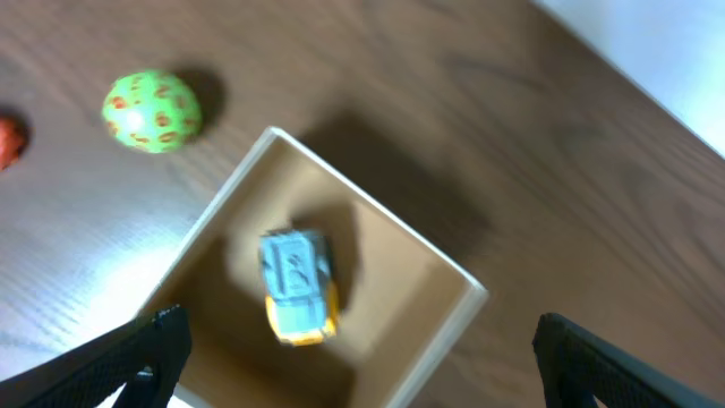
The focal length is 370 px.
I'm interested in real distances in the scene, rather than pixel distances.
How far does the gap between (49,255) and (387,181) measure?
315mm

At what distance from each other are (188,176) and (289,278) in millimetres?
144

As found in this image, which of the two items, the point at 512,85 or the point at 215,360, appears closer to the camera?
the point at 215,360

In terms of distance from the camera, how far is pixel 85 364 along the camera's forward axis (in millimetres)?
67

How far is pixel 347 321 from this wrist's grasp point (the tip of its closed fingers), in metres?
0.276

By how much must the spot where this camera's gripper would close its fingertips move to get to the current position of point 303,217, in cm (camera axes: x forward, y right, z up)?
(25.5, -5.3, 2.1)

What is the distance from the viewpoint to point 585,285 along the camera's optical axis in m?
0.385

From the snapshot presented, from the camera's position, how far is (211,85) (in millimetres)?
337

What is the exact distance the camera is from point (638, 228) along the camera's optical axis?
0.389m

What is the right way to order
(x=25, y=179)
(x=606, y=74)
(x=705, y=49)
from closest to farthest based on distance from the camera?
(x=705, y=49) → (x=25, y=179) → (x=606, y=74)

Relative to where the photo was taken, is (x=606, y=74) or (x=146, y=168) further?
(x=606, y=74)

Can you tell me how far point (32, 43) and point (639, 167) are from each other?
0.596 metres

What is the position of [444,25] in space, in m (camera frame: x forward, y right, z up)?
(0.357, 0.083, 0.173)

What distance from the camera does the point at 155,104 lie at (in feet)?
0.899

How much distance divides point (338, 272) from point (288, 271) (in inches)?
3.24

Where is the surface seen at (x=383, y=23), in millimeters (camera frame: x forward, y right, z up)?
(351, 23, 172)

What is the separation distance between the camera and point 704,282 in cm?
40.0

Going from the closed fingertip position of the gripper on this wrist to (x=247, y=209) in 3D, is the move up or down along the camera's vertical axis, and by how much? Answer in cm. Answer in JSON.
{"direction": "up", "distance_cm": 2.9}

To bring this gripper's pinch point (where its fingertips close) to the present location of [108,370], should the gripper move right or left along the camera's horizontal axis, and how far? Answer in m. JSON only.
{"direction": "left", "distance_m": 0.047}

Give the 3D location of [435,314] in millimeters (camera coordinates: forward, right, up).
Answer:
(292, 61, -89)

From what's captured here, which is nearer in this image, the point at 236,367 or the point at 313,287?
the point at 313,287

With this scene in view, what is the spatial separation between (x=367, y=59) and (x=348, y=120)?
61mm

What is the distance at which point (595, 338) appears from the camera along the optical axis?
0.076m

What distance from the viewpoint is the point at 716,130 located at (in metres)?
0.340

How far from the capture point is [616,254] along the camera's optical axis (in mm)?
387

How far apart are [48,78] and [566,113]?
19.35 inches

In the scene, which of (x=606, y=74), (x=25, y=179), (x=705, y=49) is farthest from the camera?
(x=606, y=74)
